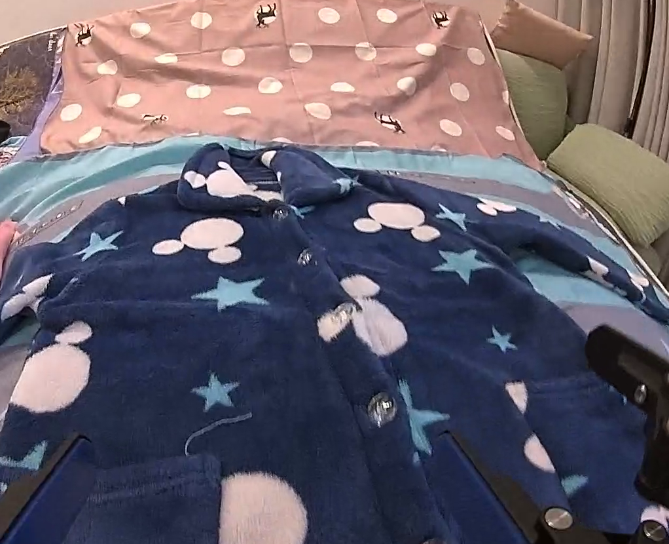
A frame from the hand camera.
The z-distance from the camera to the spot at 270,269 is 323 millimetres.
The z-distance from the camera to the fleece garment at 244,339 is 246 millimetres.
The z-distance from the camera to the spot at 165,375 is 214 millimetres.
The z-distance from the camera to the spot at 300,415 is 199 millimetres.
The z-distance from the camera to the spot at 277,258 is 338 millimetres.
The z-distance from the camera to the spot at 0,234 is 519 millimetres.
